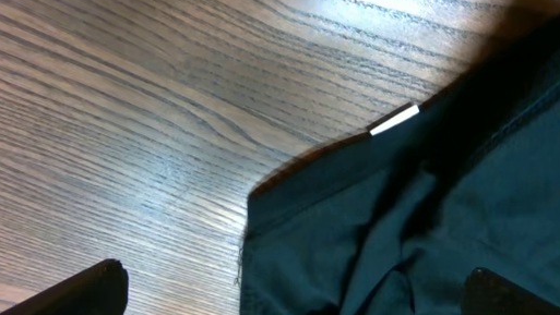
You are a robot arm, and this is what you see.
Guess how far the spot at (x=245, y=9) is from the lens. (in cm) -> 15.1
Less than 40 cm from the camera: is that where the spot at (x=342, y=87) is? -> Yes.
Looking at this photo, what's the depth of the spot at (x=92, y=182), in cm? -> 18.7
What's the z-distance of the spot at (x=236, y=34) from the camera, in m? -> 0.155
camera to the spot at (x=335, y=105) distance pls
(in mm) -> 171
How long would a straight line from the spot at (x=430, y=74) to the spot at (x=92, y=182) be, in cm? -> 17.8
